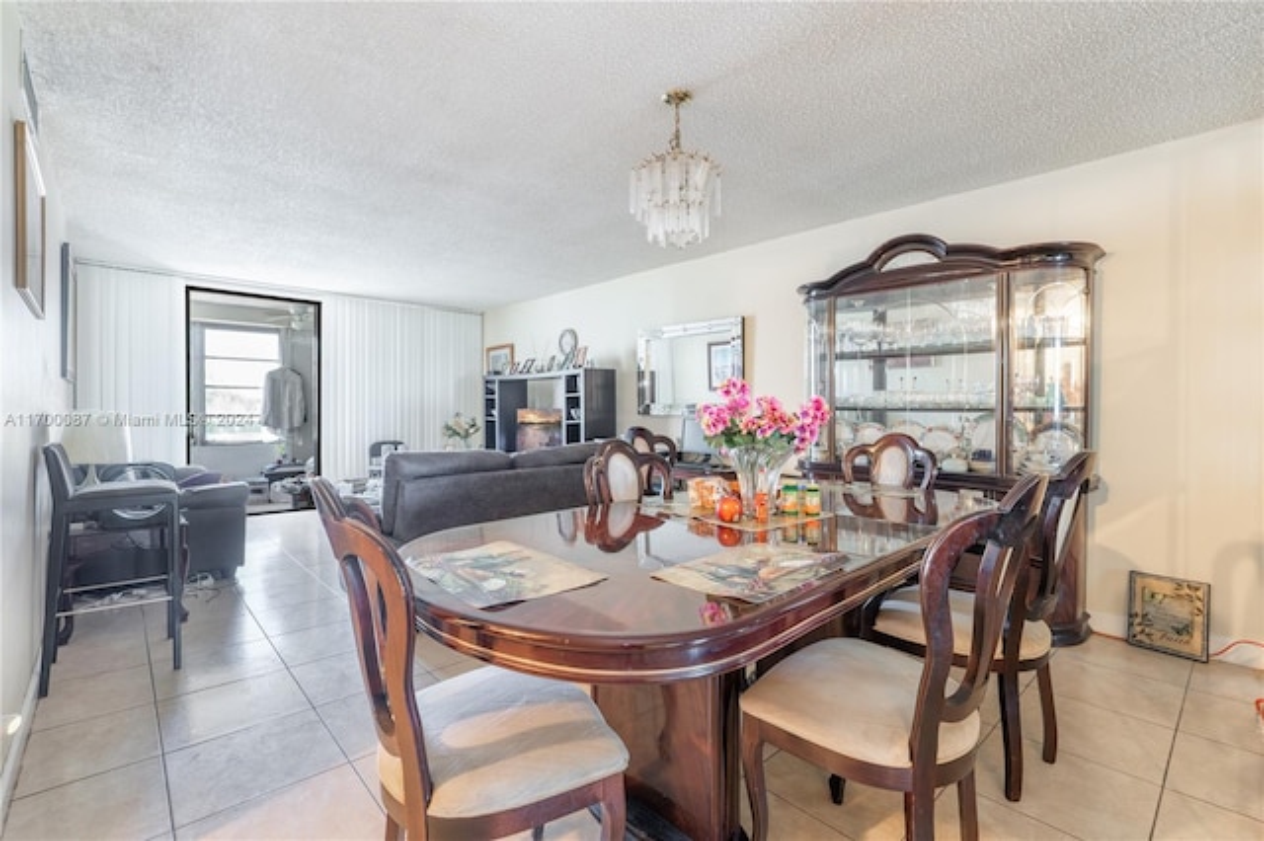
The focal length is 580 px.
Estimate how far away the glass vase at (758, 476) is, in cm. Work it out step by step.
Endpoints: (753, 445), (753, 517)
True size: about 26.4 cm
Apparent size = 517 - 445 = 72 px
Depth = focal length * true size / apparent size = 580 * 26.4 / 72 = 212.7 cm
